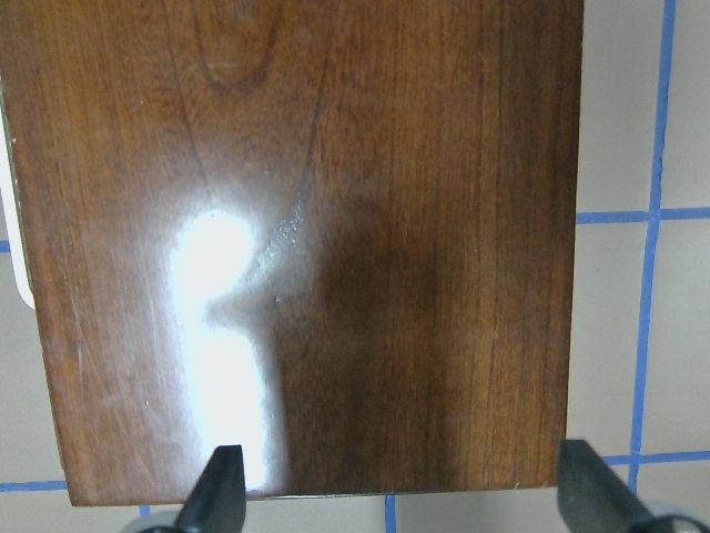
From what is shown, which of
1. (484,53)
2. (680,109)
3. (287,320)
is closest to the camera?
(484,53)

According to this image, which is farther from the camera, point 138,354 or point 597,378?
point 597,378

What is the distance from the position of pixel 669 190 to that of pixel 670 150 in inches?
1.36

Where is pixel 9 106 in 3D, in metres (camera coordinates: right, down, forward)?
(-0.154, -0.072, 0.227)

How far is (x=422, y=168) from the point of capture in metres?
0.235

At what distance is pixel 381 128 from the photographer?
23.2cm

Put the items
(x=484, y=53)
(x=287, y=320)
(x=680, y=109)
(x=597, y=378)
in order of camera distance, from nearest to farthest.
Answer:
(x=484, y=53), (x=287, y=320), (x=680, y=109), (x=597, y=378)

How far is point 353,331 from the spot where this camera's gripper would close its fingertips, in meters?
0.095

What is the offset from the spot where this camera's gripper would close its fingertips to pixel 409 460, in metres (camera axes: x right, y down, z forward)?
(0.014, 0.041, 0.104)

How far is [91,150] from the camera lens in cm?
23.1

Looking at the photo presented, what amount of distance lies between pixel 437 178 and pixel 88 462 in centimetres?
22.6

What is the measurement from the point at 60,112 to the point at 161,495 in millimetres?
193

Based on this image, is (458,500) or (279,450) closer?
(279,450)

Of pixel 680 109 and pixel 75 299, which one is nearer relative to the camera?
pixel 75 299

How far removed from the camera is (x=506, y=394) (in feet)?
0.847

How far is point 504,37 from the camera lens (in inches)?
8.84

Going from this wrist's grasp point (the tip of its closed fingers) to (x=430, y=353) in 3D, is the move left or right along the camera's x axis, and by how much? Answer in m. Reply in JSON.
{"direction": "right", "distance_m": 0.023}

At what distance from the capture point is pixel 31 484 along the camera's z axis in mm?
498

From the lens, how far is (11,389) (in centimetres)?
47.8

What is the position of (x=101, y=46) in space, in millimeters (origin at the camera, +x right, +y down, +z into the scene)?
(-111, -97, 223)

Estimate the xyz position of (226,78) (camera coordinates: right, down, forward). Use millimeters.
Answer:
(-58, -84, 226)

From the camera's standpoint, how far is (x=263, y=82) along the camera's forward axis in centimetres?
22.7

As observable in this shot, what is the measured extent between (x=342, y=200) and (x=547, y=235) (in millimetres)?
98

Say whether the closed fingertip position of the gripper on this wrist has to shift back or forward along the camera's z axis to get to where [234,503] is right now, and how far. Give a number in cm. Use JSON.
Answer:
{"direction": "back", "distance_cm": 2.5}

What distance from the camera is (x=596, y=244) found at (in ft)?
1.511

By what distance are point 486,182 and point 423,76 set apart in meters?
0.056

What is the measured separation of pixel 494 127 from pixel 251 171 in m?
0.112
